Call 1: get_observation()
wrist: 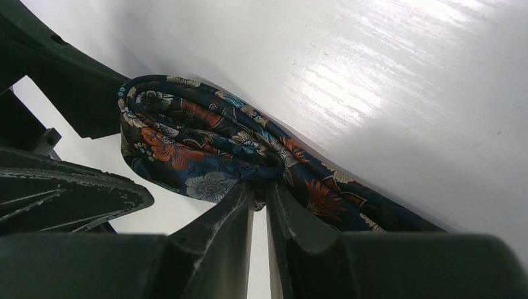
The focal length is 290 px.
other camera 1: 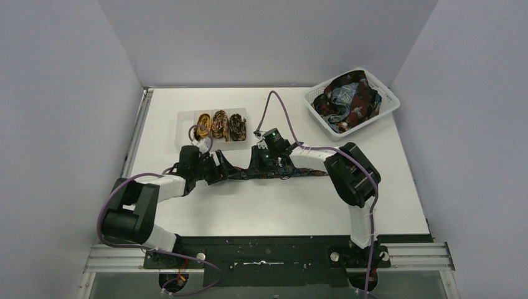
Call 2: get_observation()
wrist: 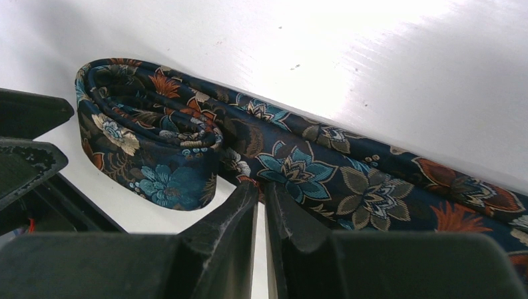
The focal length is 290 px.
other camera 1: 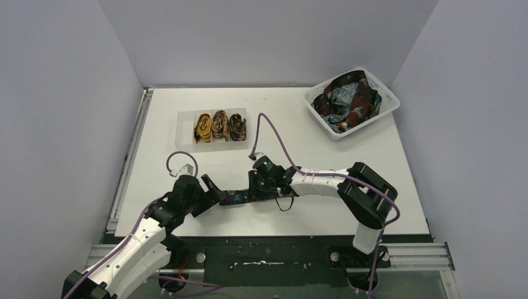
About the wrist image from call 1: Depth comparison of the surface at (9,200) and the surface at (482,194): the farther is the surface at (9,200).
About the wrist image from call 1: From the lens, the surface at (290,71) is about 13.4 cm away.
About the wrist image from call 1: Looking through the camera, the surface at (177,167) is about 14.6 cm away.
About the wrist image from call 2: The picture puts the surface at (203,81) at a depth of 15.7 cm.
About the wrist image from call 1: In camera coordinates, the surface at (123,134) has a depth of 14.9 cm.
